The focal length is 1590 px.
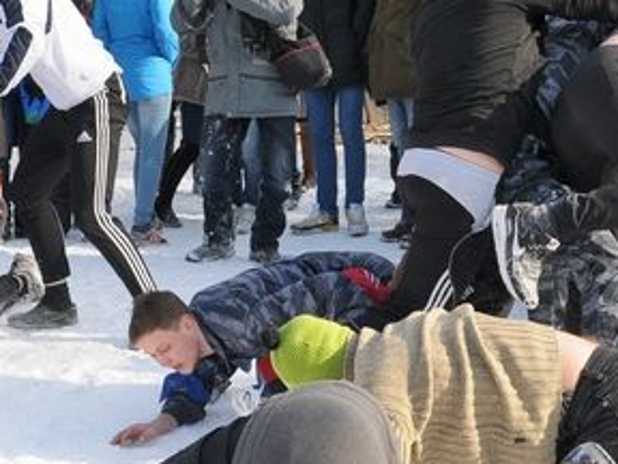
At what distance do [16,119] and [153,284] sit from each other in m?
2.41

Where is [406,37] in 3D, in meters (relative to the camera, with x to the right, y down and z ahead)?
(0.51, -1.01, 8.28)

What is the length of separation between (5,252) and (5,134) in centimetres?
60

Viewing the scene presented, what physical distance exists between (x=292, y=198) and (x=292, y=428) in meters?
6.64

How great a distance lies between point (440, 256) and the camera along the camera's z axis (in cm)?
491

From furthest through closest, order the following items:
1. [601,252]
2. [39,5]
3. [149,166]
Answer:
1. [149,166]
2. [39,5]
3. [601,252]

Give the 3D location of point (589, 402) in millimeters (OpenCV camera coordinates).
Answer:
(564, 344, 3224)

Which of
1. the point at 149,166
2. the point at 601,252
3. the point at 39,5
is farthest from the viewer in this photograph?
the point at 149,166

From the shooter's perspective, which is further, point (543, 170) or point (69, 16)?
point (69, 16)

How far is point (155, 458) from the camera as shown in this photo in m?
4.86

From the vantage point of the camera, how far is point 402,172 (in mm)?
5111

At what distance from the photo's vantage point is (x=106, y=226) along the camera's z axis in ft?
20.0

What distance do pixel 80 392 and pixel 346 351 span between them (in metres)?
2.46

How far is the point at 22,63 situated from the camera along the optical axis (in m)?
5.86

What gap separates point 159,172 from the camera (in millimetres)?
8258

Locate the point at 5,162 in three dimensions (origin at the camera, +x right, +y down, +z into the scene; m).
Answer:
(-1.53, -0.35, 7.97)

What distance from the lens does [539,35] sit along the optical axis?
5749mm

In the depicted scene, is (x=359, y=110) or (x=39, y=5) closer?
(x=39, y=5)

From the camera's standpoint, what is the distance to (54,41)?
5975 mm

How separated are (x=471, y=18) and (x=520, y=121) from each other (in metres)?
0.36

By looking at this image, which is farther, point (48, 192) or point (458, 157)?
point (48, 192)

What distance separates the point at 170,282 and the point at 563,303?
2.58m

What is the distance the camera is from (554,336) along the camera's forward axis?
3.26m
